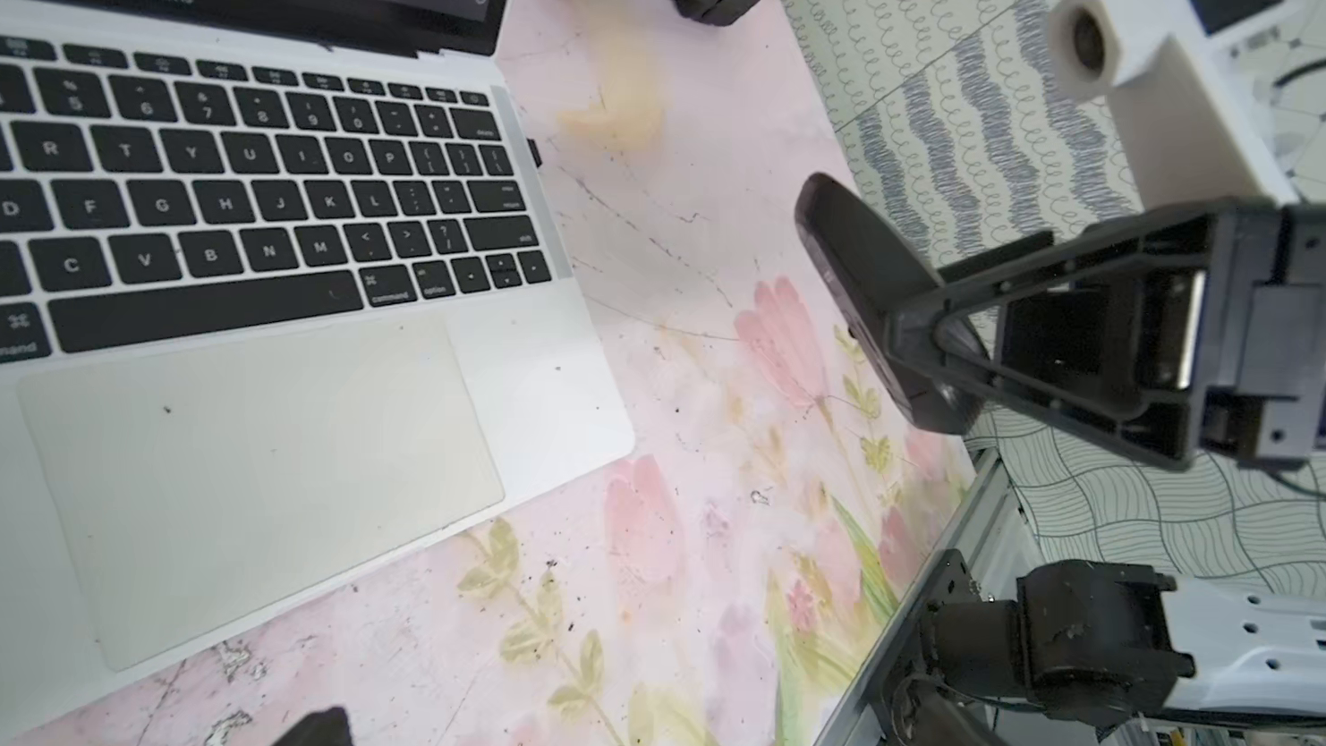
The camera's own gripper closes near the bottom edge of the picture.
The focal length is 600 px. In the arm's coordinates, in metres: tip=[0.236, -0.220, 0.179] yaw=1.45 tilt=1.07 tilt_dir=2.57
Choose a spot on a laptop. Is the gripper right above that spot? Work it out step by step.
Laptop: at (195, 343)
Where the gripper would land: (351, 723)
Gap right in the picture: about -0.074 m
Gap up in the picture: about 0.109 m
Picture right, in the arm's axes = (cos(yaw), sin(yaw)) = (cos(1.45), sin(1.45)) = (0.121, 0.993)
Picture up, in the arm's axes = (-sin(yaw), cos(yaw)) = (-0.993, 0.121)
Move = gap right * picture right + gap up * picture up = -0.074 * (0.121, 0.993) + 0.109 * (-0.993, 0.121) = (-0.117, -0.060) m
Goal = tip + move = (0.236, -0.220) + (-0.117, -0.060) = (0.119, -0.280) m
Distance to move = sqrt((-0.117)^2 + (-0.060)^2) = 0.131 m
Lined up (within 0.02 m)? 0.131 >= 0.02, so no
